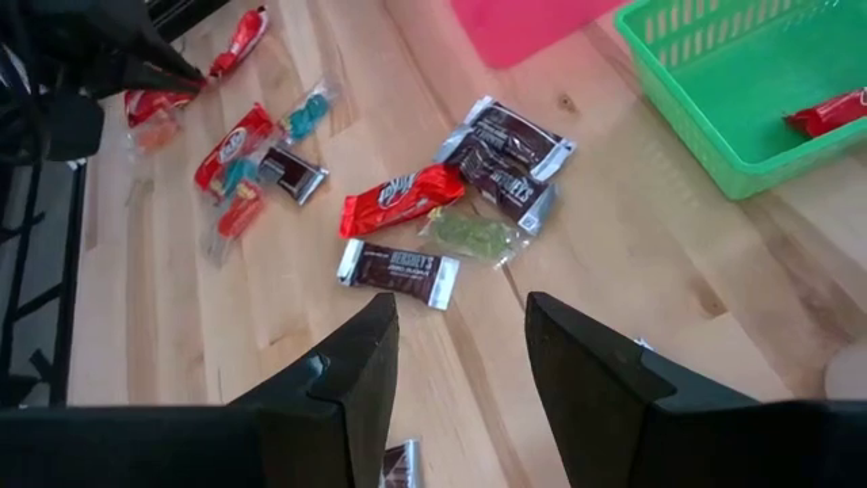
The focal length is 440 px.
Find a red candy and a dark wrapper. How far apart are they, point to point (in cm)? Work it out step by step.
Red candy: pixel (401, 201), depth ≈ 28.2 cm
Dark wrapper: pixel (404, 271), depth ≈ 27.3 cm
Gap in the image plane ≈ 4.4 cm
Depth gap = 28.2 - 27.3 = 0.9 cm
Total distance = √(gap in the image plane² + depth gap²) = √(4.4² + 0.9²) = 4.5 cm
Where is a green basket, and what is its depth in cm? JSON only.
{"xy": [745, 60], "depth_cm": 24.5}
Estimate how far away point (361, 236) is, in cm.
30.2
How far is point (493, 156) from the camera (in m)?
0.275
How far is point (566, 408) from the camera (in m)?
0.084
